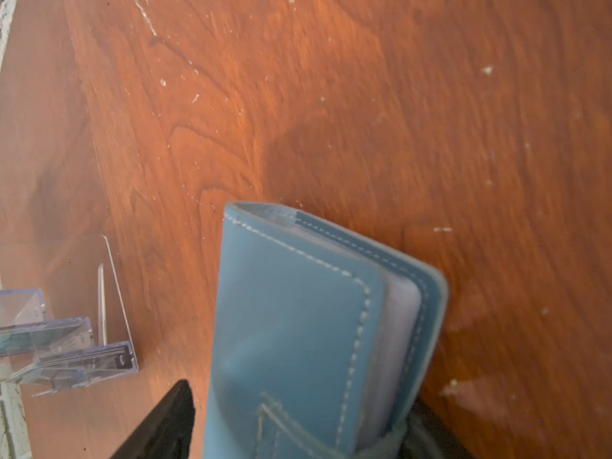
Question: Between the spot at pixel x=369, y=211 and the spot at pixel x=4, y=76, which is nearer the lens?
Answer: Looks like the spot at pixel x=369, y=211.

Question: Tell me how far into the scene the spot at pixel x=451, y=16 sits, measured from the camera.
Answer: That's 8.1 centimeters.

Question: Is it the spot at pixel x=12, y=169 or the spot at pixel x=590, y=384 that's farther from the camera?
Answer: I think the spot at pixel x=12, y=169.

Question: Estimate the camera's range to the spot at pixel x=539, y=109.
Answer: Roughly 7.3 centimeters from the viewpoint.

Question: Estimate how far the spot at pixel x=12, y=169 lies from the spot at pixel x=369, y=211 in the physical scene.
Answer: Close to 51.0 centimeters.

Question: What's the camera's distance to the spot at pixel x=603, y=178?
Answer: Approximately 6.8 centimeters.

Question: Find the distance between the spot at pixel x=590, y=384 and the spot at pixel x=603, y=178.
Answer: 4.5 centimeters or so.

